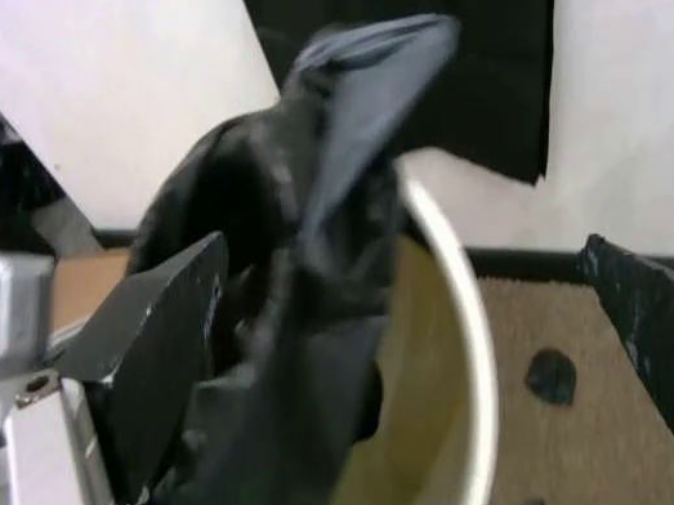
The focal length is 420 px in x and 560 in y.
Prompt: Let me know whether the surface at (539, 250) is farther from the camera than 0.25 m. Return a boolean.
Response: true

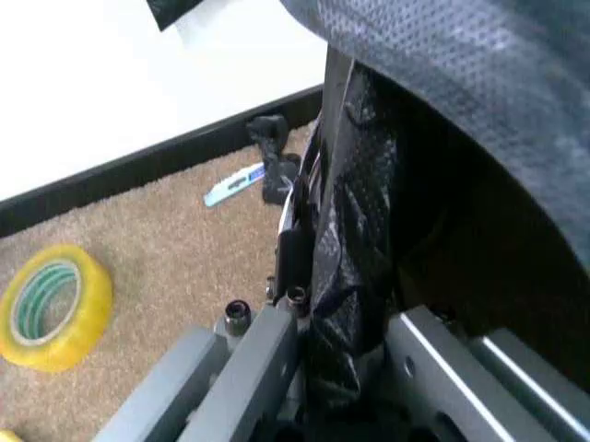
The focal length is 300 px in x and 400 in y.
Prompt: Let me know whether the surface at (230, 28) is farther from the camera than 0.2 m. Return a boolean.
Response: true

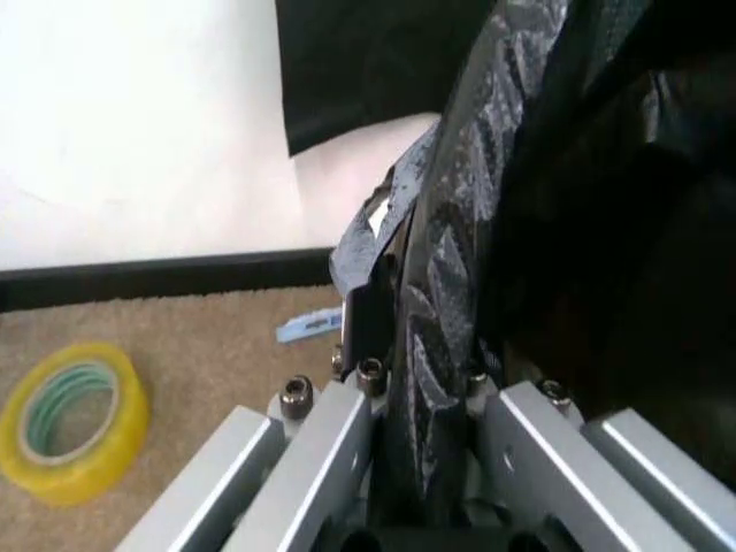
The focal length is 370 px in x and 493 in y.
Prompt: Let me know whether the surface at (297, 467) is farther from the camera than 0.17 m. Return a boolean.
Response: false

